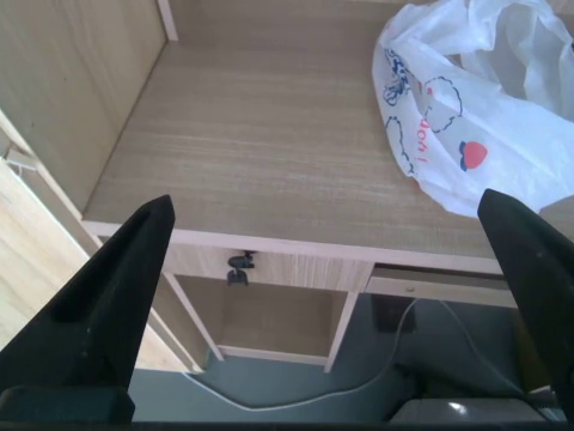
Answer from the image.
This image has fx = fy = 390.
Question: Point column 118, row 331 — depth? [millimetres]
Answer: 91 mm

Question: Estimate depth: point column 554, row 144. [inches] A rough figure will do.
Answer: 13 in

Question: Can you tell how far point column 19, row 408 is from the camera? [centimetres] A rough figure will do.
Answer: 6 cm

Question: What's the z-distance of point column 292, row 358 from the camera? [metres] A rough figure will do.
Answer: 0.93 m

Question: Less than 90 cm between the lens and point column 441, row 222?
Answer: yes

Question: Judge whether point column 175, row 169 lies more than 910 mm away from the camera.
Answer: no

